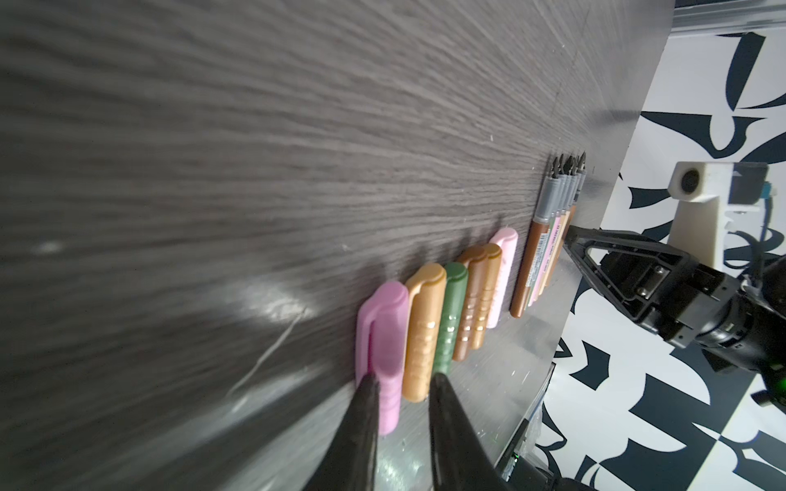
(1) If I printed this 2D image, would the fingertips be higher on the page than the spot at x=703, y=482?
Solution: Yes.
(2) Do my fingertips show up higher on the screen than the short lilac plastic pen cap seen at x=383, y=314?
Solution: No.
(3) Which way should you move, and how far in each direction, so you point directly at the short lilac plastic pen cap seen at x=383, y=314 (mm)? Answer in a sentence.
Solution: It needs 5 mm to the left and 27 mm up.
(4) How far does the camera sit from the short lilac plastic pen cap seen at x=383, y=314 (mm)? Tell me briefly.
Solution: Looks like 87 mm.
